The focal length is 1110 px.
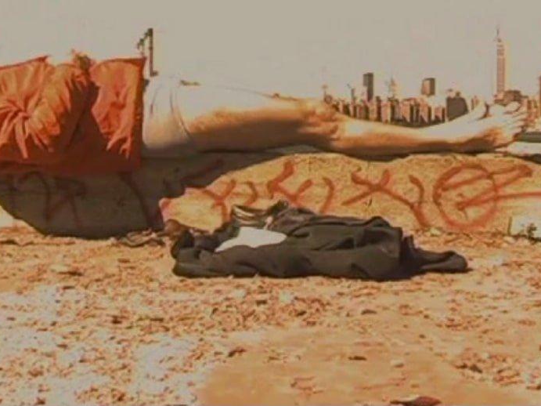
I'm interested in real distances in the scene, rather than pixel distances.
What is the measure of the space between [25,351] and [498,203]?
2.71 metres

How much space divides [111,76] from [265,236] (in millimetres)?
1238

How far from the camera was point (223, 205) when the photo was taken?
6.18 metres

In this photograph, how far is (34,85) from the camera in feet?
19.4

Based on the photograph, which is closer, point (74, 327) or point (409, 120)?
point (74, 327)

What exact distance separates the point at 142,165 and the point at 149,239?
1.36 feet

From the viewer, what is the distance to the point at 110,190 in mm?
6134

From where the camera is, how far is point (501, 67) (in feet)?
20.9

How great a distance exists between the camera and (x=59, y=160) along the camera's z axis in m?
5.87

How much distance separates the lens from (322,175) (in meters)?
6.20

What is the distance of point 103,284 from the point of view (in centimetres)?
568

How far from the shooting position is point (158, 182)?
6.17m

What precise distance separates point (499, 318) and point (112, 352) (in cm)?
186

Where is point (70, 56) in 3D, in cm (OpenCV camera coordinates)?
(-110, -80, 604)

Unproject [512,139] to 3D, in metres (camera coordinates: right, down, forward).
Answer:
(1.35, -0.36, 6.29)

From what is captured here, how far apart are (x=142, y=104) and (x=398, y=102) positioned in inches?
58.1

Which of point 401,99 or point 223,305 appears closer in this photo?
point 223,305

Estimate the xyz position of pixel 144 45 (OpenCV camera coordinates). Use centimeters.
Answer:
(-70, -88, 618)

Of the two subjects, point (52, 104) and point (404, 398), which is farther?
point (52, 104)

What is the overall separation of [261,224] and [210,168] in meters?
0.49

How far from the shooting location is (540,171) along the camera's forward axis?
6186 mm
